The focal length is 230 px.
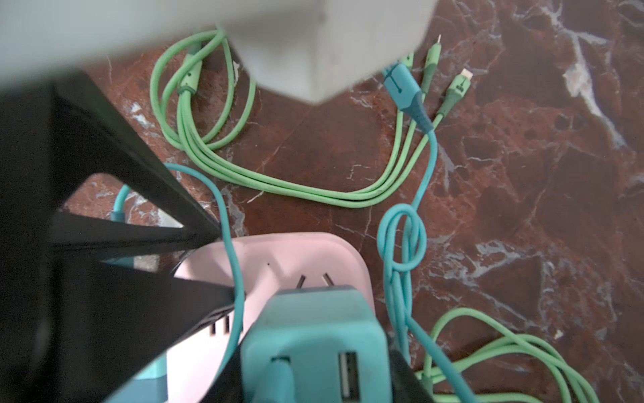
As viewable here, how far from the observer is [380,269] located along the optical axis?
0.469ft

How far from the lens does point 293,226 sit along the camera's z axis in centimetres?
14.2

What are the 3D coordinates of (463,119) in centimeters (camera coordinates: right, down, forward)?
(10.3, -5.3, 15.6)

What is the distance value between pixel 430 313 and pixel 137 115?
219mm

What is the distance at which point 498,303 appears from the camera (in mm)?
145

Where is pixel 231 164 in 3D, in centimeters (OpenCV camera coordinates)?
(-4.9, -2.2, 13.7)

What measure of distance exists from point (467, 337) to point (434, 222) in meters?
0.070

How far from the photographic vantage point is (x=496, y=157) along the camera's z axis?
0.508 feet

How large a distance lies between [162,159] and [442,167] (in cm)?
18.1

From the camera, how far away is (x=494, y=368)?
0.463 ft

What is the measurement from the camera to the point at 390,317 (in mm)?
114

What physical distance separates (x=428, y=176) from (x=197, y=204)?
0.134 m

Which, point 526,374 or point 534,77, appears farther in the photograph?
point 534,77

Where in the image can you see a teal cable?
(403, 240)

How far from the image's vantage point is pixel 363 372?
2.35 inches

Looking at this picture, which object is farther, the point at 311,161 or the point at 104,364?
the point at 311,161

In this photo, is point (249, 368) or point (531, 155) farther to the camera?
point (531, 155)

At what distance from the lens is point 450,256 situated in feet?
0.480
